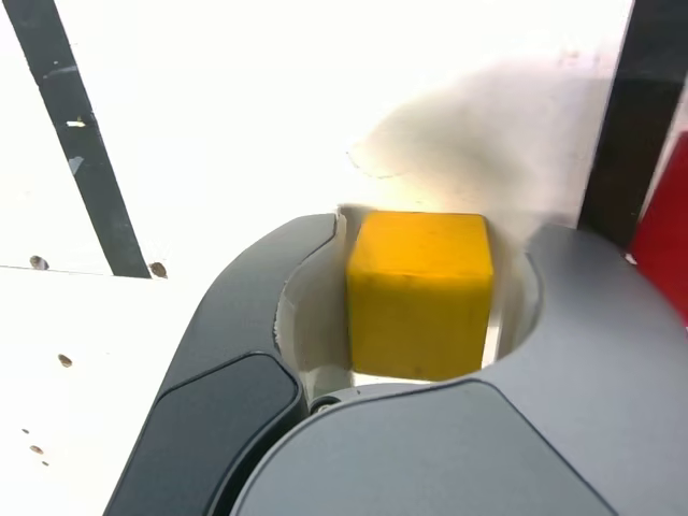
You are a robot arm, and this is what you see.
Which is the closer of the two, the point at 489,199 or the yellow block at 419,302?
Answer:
The yellow block at 419,302.
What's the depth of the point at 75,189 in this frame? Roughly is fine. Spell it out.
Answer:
One hundred seventy-one millimetres.
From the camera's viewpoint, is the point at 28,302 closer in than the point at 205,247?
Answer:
Nope.
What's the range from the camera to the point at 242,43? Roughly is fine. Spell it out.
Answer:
One hundred thirty millimetres.
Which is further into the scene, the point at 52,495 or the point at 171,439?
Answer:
The point at 52,495.
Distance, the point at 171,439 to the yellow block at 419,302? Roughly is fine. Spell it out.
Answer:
Seventy-three millimetres.
